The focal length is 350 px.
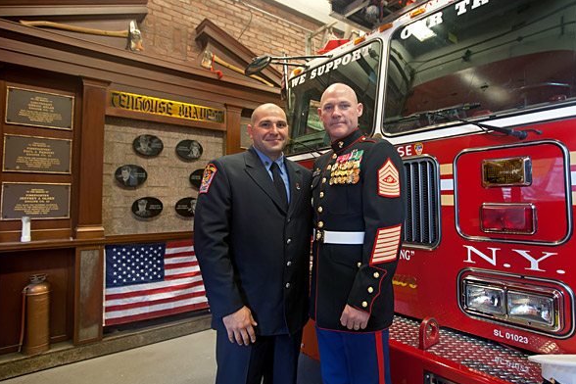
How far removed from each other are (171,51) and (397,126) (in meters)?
3.88

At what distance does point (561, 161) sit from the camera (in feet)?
4.54

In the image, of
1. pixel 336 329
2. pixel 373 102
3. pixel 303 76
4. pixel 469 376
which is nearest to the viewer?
pixel 469 376

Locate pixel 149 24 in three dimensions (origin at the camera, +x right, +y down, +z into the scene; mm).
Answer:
(-1806, -2210, 4766)

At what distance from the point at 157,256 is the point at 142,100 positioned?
191cm

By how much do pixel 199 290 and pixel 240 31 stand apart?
13.1 ft

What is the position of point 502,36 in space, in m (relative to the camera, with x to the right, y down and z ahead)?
(1.16, -0.84, 1.78)

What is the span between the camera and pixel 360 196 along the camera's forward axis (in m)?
1.58

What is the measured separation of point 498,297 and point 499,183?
54 cm

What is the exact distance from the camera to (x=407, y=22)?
223 cm

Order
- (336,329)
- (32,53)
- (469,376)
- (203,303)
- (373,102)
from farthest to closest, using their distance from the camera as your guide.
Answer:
(203,303), (32,53), (373,102), (336,329), (469,376)

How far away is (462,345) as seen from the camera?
5.31 ft

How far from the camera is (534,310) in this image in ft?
4.79

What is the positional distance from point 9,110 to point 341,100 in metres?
3.70

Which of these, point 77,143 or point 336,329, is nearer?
point 336,329

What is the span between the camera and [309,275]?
195 cm

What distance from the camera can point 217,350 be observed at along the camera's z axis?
1837mm

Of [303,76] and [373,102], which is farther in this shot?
[303,76]

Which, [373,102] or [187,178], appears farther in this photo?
[187,178]

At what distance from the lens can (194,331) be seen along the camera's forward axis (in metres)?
4.61

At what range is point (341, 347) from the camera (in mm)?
1647

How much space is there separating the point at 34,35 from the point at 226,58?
7.33 feet

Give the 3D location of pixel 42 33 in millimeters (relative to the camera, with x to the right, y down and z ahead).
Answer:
(-2449, -1598, 3742)
